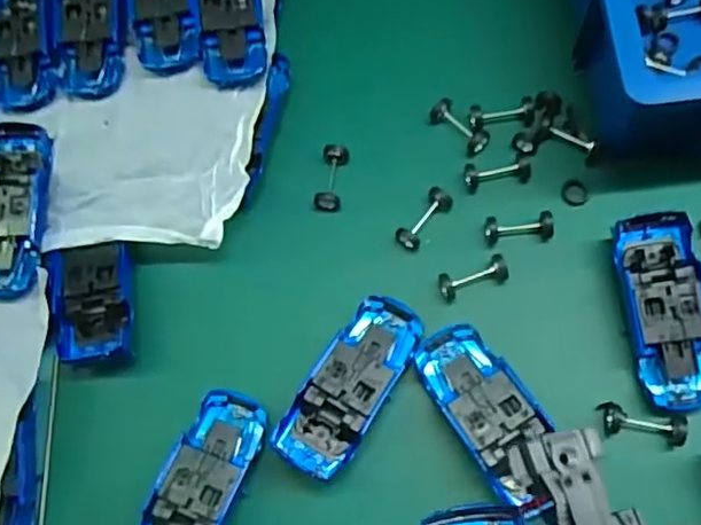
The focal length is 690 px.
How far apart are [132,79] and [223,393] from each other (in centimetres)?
27.1

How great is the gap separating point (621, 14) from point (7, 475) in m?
0.504

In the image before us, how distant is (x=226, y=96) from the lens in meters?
0.550

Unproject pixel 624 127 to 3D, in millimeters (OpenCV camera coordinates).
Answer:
(208, -102, 525)

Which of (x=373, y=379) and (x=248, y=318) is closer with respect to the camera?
(x=373, y=379)

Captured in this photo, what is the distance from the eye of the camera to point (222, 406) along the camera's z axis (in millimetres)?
484

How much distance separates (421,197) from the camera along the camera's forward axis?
536 mm

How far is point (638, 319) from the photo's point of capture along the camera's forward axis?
1.523 ft

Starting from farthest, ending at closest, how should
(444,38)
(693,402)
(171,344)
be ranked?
(444,38) > (171,344) > (693,402)

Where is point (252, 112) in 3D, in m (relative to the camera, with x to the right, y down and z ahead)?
(-0.077, -0.118, 0.543)

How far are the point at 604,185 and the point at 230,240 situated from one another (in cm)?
29.0

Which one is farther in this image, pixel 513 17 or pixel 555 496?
pixel 513 17

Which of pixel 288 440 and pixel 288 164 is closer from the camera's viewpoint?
pixel 288 440

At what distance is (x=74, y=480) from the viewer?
1.626 feet

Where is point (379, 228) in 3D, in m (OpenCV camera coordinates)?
(0.022, -0.026, 0.531)

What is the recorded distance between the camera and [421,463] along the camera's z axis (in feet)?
1.552

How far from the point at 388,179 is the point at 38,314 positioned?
27.8 centimetres

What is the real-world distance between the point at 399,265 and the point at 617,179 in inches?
7.03

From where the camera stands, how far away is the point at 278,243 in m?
0.538

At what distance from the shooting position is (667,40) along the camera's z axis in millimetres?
560

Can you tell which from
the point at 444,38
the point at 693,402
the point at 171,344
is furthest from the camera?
the point at 444,38

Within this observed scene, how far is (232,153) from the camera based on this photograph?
0.530 meters

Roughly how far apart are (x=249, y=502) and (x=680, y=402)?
0.981 feet
